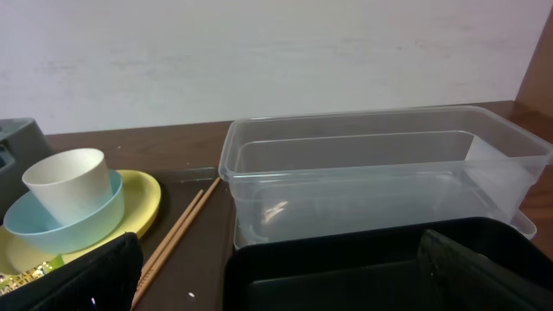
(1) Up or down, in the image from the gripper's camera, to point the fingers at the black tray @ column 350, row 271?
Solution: down
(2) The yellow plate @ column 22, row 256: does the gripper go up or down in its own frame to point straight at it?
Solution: down
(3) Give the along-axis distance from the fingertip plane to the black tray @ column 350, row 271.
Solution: 12.5 centimetres
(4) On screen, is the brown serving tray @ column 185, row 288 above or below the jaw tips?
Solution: below
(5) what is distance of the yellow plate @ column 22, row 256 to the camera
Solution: 31.1 centimetres
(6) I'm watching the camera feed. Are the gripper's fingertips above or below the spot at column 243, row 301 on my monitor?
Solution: above
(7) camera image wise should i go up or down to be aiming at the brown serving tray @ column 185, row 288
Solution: down
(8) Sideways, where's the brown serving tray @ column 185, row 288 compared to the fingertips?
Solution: left 8.6 centimetres
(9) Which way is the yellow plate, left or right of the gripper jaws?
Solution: left
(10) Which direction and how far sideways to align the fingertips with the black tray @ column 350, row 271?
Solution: right 7.2 centimetres
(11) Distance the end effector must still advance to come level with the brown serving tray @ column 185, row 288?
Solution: 11.7 centimetres
